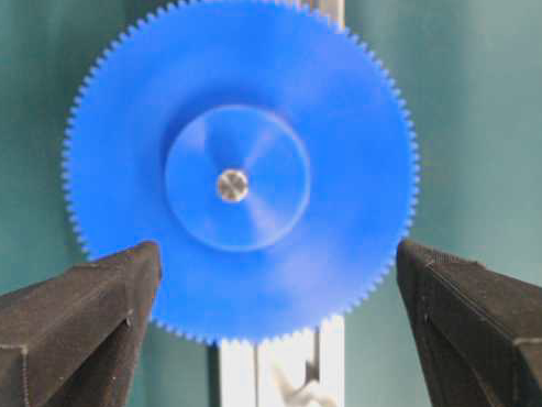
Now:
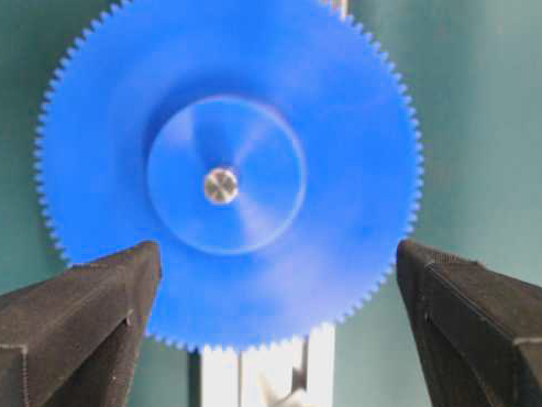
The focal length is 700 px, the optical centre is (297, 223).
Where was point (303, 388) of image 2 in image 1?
[317, 379]
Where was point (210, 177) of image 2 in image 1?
[222, 178]
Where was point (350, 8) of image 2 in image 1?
[346, 22]
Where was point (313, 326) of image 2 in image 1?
[323, 317]
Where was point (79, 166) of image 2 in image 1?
[103, 173]
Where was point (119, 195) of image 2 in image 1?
[140, 199]
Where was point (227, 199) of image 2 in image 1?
[237, 198]
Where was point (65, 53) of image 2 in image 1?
[88, 72]
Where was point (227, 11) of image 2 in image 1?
[234, 28]
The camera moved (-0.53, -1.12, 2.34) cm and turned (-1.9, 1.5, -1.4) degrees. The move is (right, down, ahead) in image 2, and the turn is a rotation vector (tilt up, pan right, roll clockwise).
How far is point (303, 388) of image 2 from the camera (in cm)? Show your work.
Same point in image 1: (317, 379)
Lens distortion: small
Without the rotation = (317, 379) rotated by (1.9, -1.5, 1.4) degrees = (295, 355)
Shift in y = 355 − 388 = -33 px
Pixels from centre = 355 − 223 = 132 px
Depth = (focal length × move down − pixels from centre × move ahead) / shift = (700 × (-1.12) − 132 × 2.34) / (-33) = (-784 − 308.88) / (-33) = -1092.88 / (-33) = 33.1 cm
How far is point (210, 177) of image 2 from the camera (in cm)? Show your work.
Same point in image 1: (222, 178)
Lens distortion: small
Without the rotation = (222, 178) rotated by (1.9, -1.5, 1.4) degrees = (205, 152)
Shift in y = 152 − 177 = -25 px
Pixels from centre = 152 − 223 = -71 px
Depth = (focal length × move down − pixels from centre × move ahead) / shift = (700 × (-1.12) − (-71) × 2.34) / (-25) = (-784 − (-166.14)) / (-25) = -617.86 / (-25) = 24.7 cm
